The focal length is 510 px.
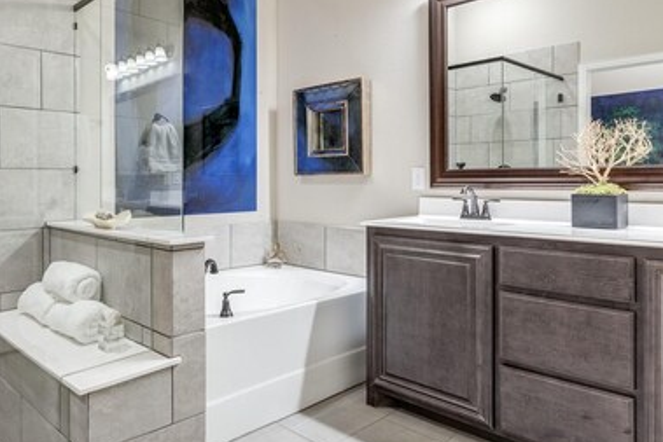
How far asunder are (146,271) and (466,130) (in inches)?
68.0

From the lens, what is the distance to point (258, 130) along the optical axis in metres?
3.39

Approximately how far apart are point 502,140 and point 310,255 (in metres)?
1.40

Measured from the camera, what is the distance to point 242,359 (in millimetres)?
2221

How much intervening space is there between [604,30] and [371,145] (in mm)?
1270

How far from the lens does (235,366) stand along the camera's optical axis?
220cm

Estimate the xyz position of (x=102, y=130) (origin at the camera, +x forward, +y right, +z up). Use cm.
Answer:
(233, -113, 44)

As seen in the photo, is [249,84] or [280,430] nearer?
[280,430]

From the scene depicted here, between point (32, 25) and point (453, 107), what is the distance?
2098mm

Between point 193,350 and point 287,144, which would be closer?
point 193,350

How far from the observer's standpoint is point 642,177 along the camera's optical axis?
2.20 m

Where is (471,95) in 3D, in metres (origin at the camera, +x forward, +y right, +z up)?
(2.63, 0.69, 0.65)

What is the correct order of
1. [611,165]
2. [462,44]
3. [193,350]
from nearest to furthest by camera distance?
1. [193,350]
2. [611,165]
3. [462,44]

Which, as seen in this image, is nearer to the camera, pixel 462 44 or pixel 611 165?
pixel 611 165

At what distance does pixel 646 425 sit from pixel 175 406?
1522 millimetres

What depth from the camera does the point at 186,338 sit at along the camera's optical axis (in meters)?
1.79

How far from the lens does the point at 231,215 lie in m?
3.27

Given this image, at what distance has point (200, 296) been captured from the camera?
72.2 inches

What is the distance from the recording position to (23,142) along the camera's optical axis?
2.09 m

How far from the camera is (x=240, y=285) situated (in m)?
3.08

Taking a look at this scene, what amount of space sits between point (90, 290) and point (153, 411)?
56cm

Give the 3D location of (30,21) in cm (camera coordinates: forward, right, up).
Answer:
(208, -138, 91)

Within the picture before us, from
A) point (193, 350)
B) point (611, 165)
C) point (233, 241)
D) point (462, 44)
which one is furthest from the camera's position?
point (233, 241)
